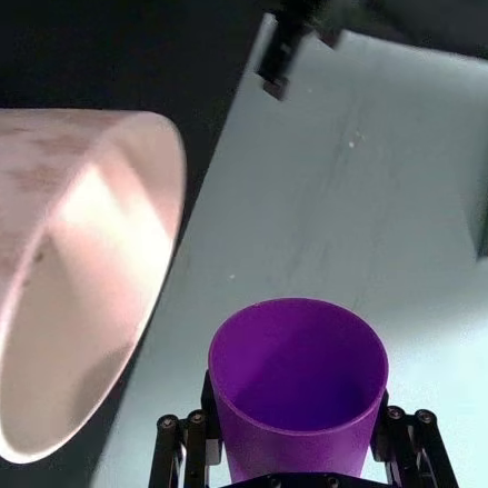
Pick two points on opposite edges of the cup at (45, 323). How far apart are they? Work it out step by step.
Physical size: about 12.2 cm
Opposite edges: (45, 110), (45, 456)
Apparent size = 456 - 110 = 346 px
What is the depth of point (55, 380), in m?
0.192
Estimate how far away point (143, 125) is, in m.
0.159
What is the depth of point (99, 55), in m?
0.248
